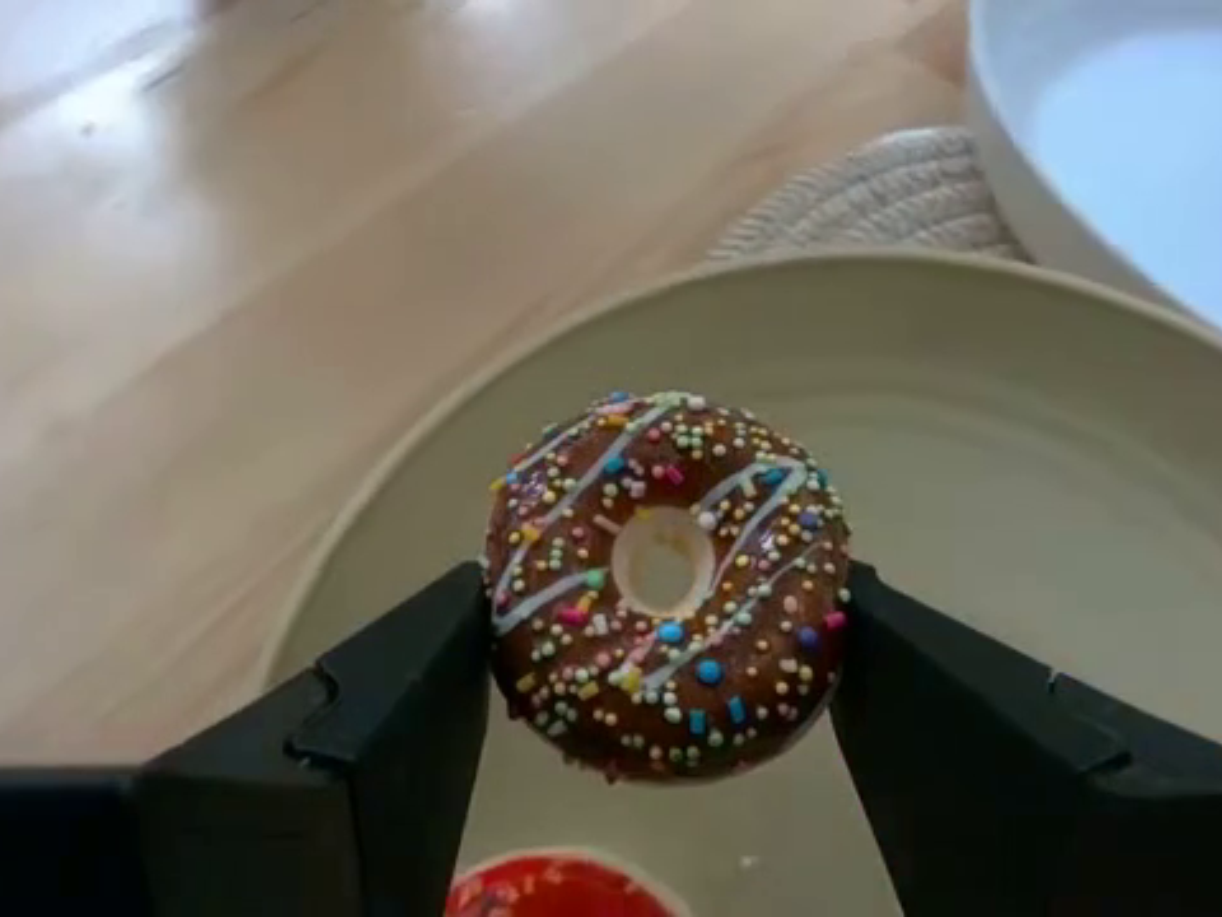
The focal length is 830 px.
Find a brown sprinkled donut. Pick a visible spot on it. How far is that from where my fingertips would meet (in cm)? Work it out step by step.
Where the fingertips would meet: pixel (671, 611), depth ≈ 11.0 cm
Brown sprinkled donut: pixel (663, 579), depth ≈ 10.1 cm
Ahead = object depth − fingertip depth = 10.1 − 11.0 = -0.9 cm
Right of the fingertips ≈ -0.2 cm
Down from the fingertips ≈ -0.5 cm
Distance = √(ahead² + right² + down²) = √((-0.9)² + (-0.2)² + (-0.5)²) = 1.0 cm
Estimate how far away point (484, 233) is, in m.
0.202
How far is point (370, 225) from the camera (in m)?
0.201
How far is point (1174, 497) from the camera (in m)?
0.144
